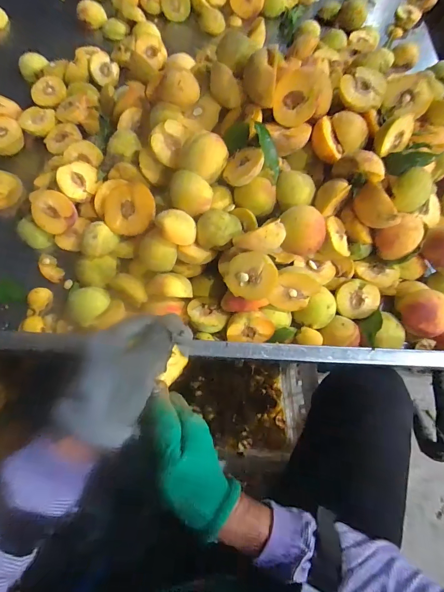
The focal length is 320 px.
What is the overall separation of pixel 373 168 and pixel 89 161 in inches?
16.24

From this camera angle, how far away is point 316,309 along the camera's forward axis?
442 millimetres

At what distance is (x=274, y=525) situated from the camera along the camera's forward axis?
0.275 meters

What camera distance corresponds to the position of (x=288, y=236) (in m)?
0.415

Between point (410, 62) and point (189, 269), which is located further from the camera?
point (410, 62)

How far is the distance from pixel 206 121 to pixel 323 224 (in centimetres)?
23.8

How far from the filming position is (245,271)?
396 mm

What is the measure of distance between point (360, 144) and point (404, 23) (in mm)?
553

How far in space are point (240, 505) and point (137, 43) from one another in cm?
81.1

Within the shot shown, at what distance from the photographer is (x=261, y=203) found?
0.449 metres

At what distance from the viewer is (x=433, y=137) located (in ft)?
1.611

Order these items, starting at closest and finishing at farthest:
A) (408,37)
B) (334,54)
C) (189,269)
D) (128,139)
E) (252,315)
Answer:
(252,315), (189,269), (128,139), (334,54), (408,37)

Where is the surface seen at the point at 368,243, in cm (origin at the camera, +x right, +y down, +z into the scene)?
(21.3, -7.7, 46.5)

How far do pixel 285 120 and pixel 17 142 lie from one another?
0.468m

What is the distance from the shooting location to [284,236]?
396 mm

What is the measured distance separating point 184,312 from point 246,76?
324 mm

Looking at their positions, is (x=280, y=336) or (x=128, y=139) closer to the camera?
(x=280, y=336)

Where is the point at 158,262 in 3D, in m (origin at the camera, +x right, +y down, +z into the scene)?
(-0.085, -0.045, 0.426)

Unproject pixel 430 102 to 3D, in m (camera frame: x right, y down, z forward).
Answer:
(0.297, -0.275, 0.454)

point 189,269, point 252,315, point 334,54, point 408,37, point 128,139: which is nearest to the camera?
point 252,315

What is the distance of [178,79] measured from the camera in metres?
0.437

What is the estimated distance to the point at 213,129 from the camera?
483mm

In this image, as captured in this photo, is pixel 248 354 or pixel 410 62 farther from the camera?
pixel 410 62
